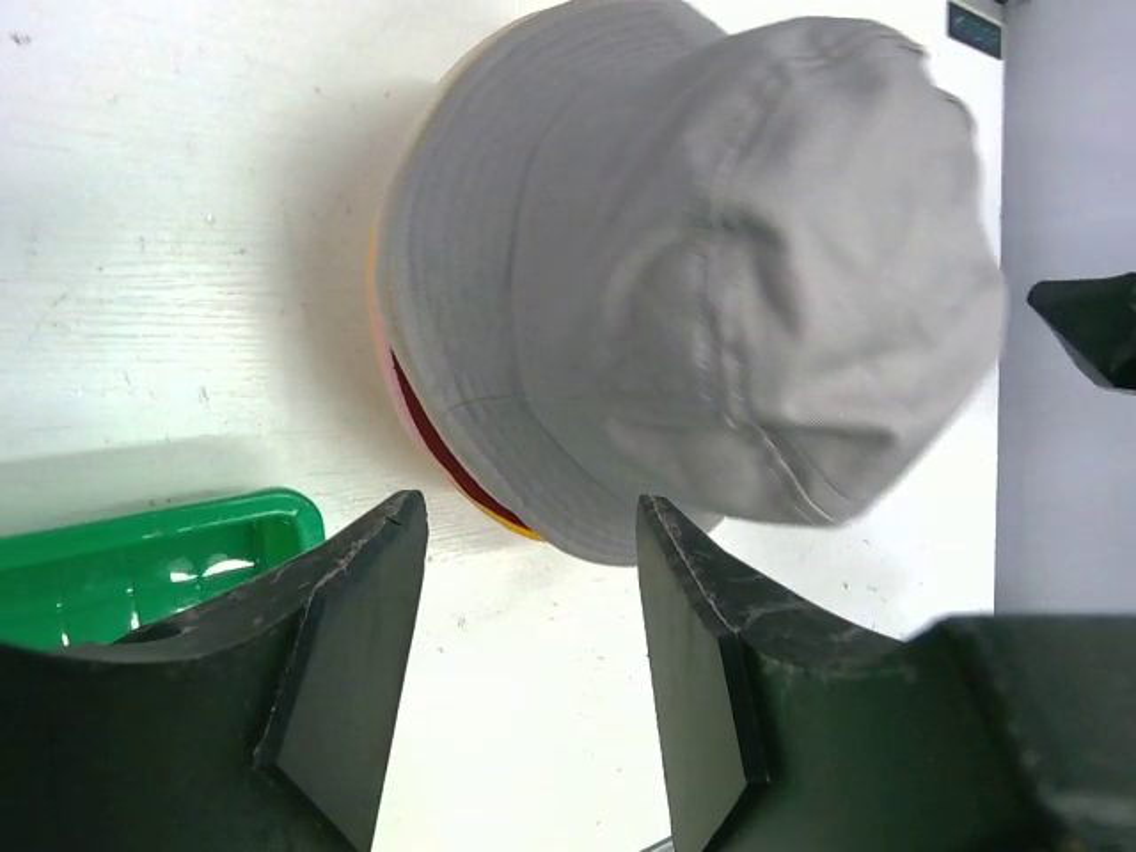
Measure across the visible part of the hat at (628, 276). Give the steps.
True span ≈ 20.6 cm
Edges: (385, 321), (976, 212)
Span in the image = √((976 − 385)² + (321 − 212)²) = 601 px
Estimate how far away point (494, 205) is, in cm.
25.2
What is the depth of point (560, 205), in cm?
22.9
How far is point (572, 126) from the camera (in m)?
0.235
